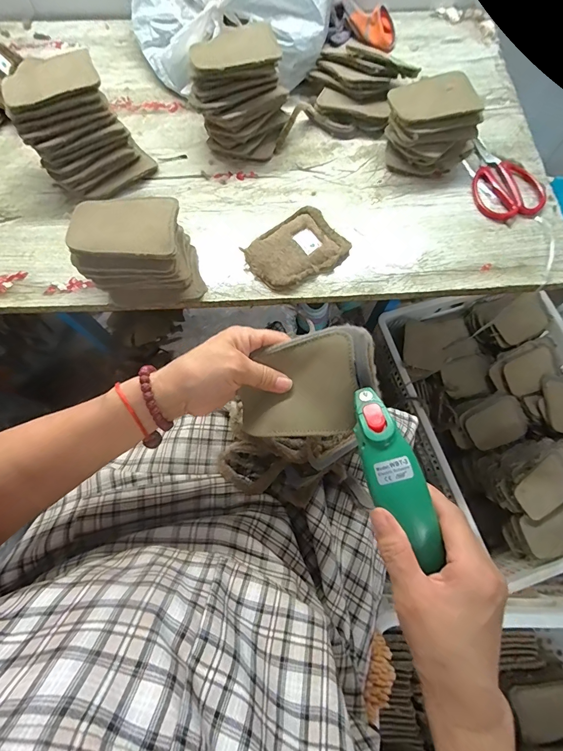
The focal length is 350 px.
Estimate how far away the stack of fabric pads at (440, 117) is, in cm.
51.2
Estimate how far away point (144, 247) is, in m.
0.386
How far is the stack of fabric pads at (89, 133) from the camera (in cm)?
46.8
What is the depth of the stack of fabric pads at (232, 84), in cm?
50.3
